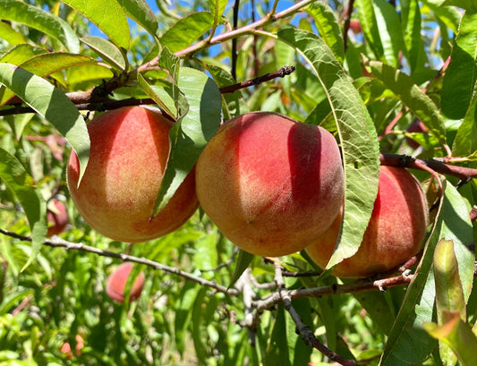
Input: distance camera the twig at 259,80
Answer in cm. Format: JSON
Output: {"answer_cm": 36.4}
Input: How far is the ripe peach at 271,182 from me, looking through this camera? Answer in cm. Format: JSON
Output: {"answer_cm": 36.7}
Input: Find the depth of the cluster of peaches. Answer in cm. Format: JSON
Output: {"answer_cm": 36.8}
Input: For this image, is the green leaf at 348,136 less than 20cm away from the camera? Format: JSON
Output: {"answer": false}
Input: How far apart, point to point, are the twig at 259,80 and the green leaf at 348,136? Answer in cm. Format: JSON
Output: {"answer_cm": 5.4}
